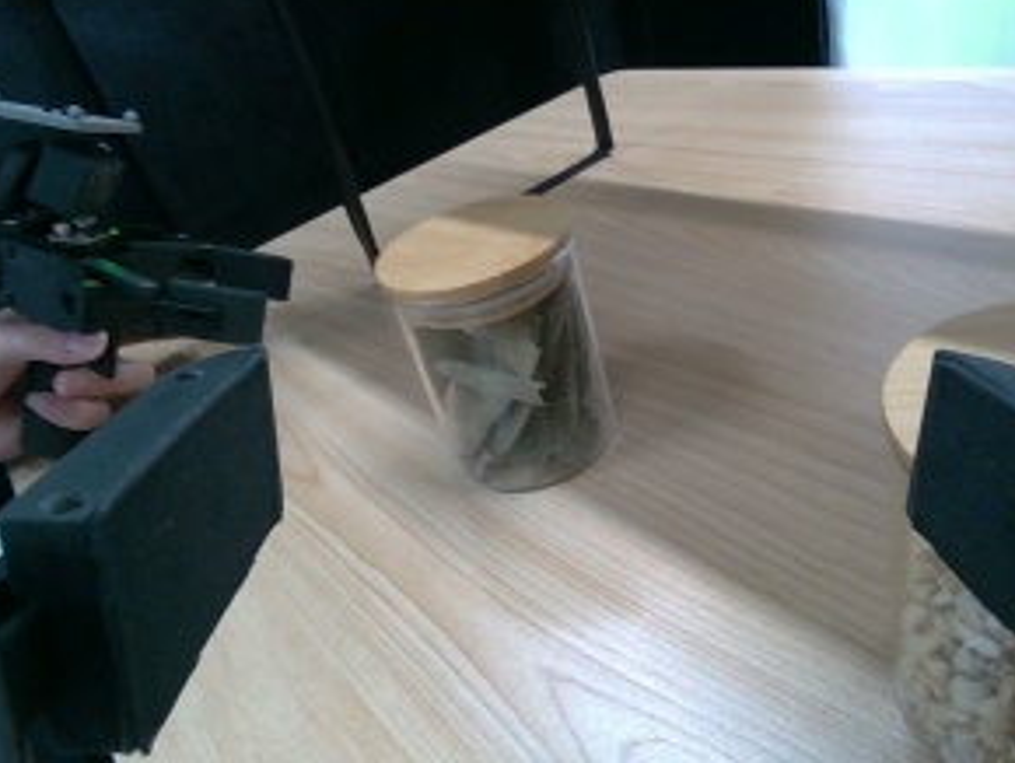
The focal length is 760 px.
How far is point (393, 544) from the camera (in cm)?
26.3
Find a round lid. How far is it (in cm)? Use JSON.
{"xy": [474, 250], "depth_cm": 24.2}
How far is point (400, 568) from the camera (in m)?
0.253
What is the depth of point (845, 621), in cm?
19.7
